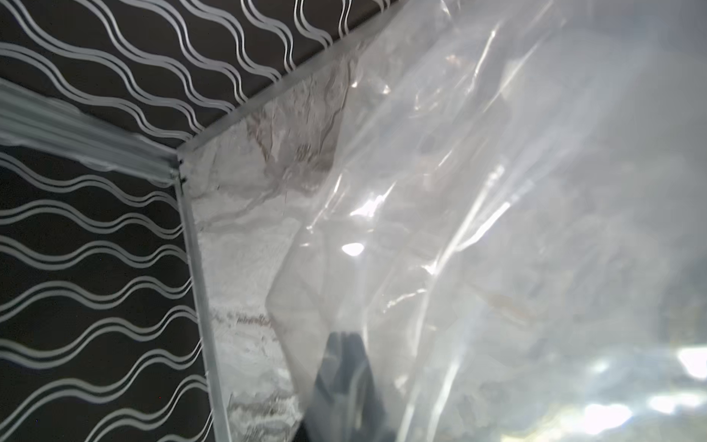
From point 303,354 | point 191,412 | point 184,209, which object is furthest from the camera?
point 184,209

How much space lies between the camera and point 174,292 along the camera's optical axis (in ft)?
1.13

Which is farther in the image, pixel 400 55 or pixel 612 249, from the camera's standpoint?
pixel 400 55

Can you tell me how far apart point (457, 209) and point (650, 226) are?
13.0 centimetres

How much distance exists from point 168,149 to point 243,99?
0.14 meters

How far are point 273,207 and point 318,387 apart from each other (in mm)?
179

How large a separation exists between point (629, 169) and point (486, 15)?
17.8 centimetres

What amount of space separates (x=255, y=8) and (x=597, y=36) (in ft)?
1.07

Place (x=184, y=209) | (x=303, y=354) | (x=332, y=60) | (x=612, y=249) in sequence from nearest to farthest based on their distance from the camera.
(x=612, y=249), (x=303, y=354), (x=332, y=60), (x=184, y=209)

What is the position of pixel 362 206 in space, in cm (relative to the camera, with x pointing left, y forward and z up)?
(-0.9, 25.8, 1.5)

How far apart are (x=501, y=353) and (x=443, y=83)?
23.0cm

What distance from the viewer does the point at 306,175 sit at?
28.3 cm

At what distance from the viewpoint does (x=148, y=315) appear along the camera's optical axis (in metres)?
0.31

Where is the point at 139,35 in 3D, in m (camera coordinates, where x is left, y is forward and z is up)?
(0.218, 0.245, 0.178)

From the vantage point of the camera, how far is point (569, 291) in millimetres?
199

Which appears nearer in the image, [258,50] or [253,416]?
[253,416]

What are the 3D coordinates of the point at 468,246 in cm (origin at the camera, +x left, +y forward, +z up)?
(-9.9, 22.4, -2.0)

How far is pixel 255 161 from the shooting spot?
12.17 inches

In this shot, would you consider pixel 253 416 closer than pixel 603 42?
No

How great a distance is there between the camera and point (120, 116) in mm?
312

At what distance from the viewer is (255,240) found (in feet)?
0.97

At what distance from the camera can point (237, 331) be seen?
0.945 feet

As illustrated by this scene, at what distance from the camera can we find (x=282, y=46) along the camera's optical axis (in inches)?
12.10
